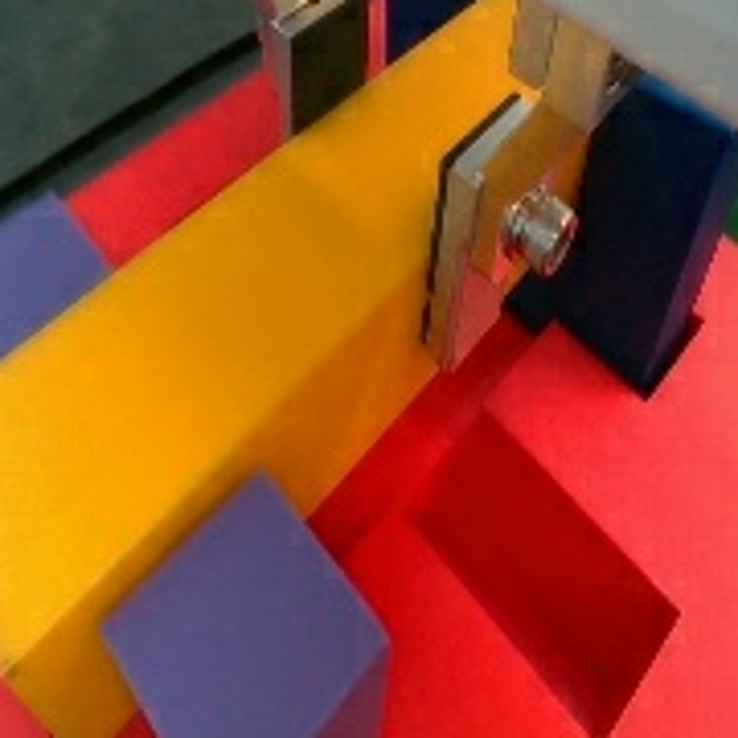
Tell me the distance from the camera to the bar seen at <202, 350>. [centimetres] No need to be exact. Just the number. 11
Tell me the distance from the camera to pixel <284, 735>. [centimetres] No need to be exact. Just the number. 8
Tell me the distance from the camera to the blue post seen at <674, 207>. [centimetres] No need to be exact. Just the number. 15
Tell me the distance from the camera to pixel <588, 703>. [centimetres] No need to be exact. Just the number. 19
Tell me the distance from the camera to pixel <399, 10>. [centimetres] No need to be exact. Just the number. 19
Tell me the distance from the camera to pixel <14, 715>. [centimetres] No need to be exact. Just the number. 13
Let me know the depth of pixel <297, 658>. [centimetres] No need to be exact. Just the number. 9
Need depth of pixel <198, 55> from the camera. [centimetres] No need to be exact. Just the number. 33
